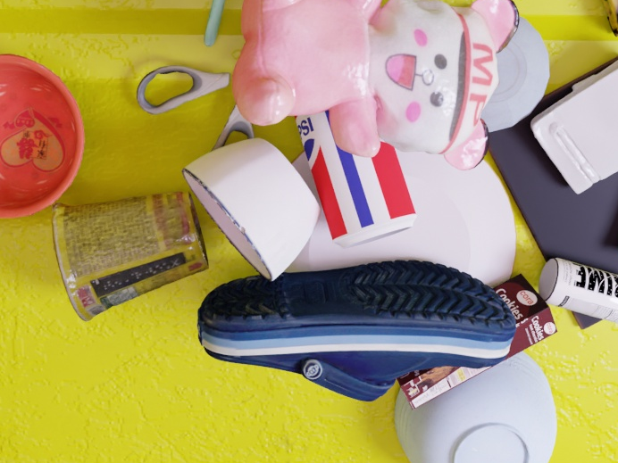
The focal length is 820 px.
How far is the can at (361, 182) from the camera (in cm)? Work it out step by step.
Edge pixels: (325, 113), (366, 241)
True size ≈ 10.9 cm
Size in the image = sqrt((366 - 325)^2 + (241 - 113)^2) = 134 px
Distance from the camera = focal length * true size / size in the image = 820 * 10.9 / 134 = 66.7 cm
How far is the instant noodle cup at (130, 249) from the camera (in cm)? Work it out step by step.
Edge pixels: (58, 266), (201, 231)
True size ≈ 12.1 cm
Size in the image = sqrt((201 - 58)^2 + (266 - 231)^2) = 147 px
Distance from the camera = focal length * true size / size in the image = 820 * 12.1 / 147 = 67.5 cm
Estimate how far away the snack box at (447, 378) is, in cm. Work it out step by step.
Edge pixels: (397, 381), (544, 302)
True size ≈ 14.5 cm
Size in the image = sqrt((544 - 397)^2 + (381 - 302)^2) = 167 px
Distance from the camera = focal length * true size / size in the image = 820 * 14.5 / 167 = 71.2 cm
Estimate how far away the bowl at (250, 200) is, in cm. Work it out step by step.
Edge pixels: (204, 154), (289, 266)
True size ≈ 11.3 cm
Size in the image = sqrt((289 - 204)^2 + (266 - 154)^2) = 141 px
Distance from the camera = focal length * true size / size in the image = 820 * 11.3 / 141 = 65.7 cm
